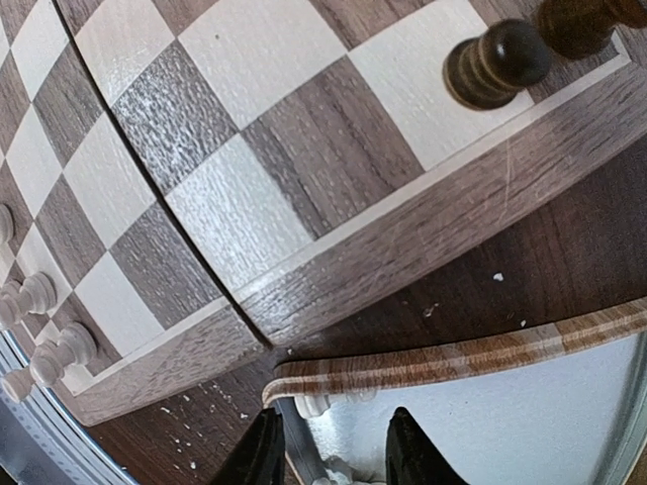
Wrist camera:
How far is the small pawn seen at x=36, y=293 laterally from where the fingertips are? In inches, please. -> Roughly 4.3 inches to the left.
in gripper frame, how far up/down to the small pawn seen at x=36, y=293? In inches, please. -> The gripper should go 1.2 inches up.
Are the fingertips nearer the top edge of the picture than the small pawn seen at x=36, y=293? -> No.
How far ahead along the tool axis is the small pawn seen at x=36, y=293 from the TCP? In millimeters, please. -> 16 millimeters from the fingertips.
